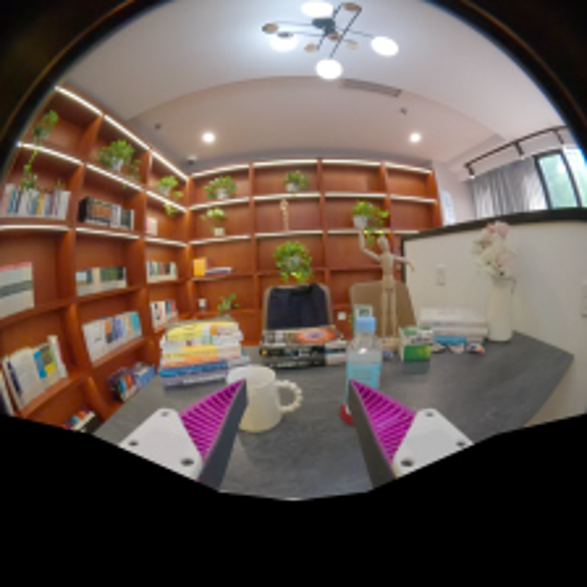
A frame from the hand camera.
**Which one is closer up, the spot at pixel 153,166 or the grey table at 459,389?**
the grey table at 459,389

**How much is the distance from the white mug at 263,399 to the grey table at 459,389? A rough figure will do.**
approx. 0.4 m

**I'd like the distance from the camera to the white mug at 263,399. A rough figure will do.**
approx. 0.3 m

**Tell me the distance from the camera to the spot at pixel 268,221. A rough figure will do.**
approx. 2.6 m

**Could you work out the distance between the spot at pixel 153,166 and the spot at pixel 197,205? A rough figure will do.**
approx. 0.8 m

